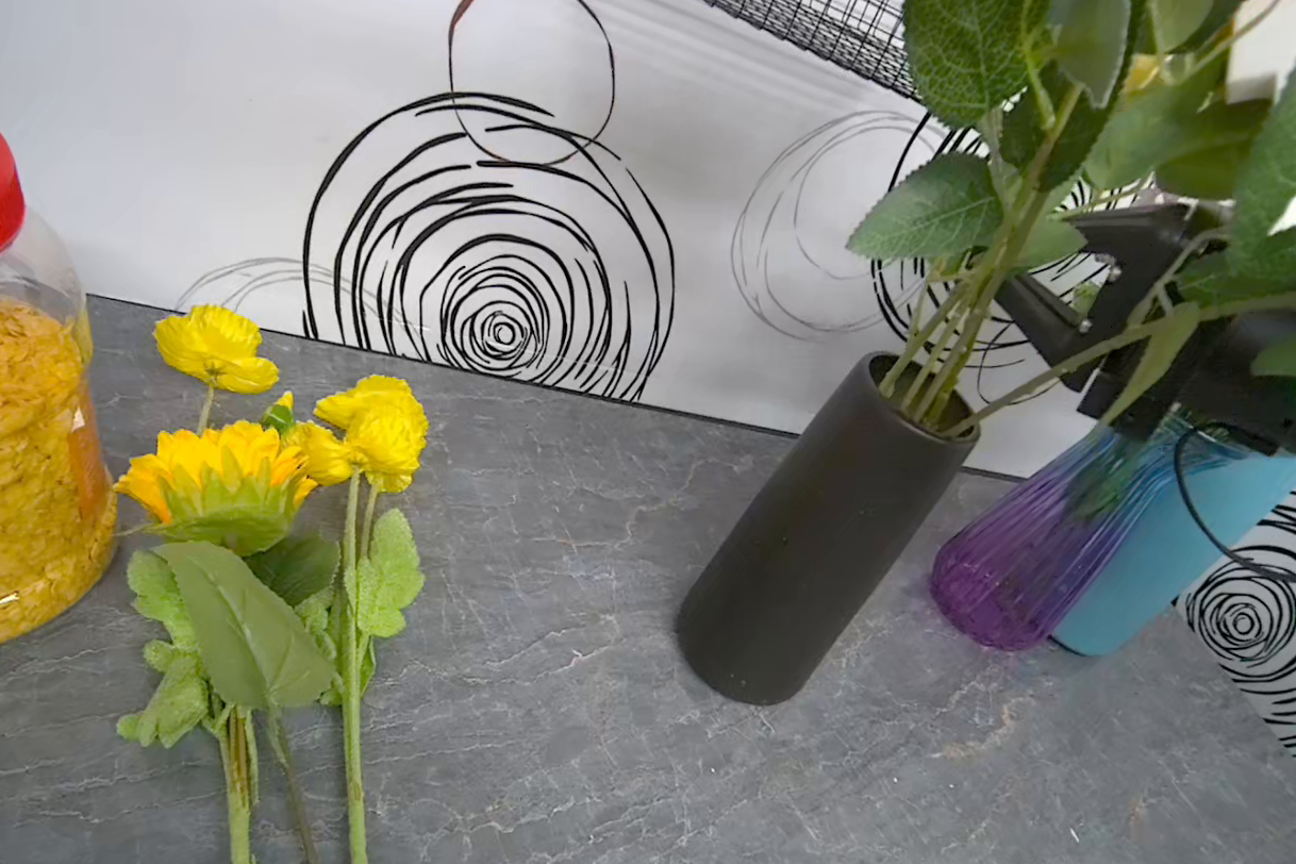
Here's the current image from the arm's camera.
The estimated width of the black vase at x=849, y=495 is 7.8cm.
